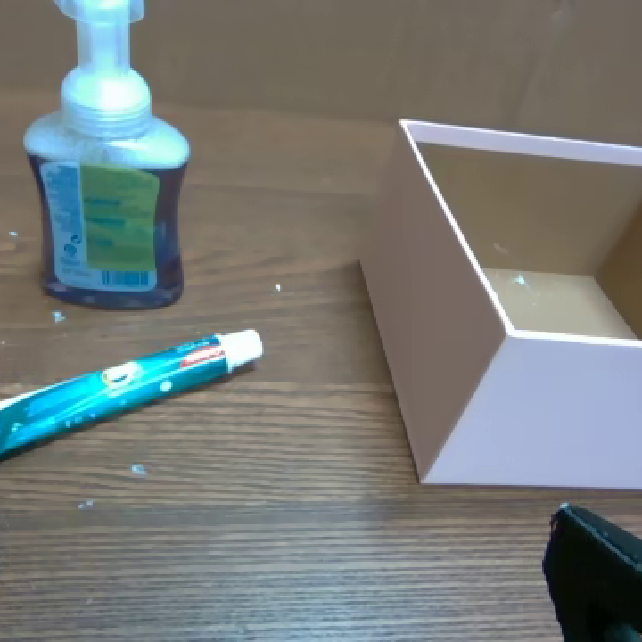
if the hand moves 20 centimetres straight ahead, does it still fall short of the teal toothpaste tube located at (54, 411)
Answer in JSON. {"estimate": false}
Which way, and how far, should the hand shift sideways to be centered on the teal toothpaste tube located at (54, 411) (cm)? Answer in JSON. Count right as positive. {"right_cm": -10}
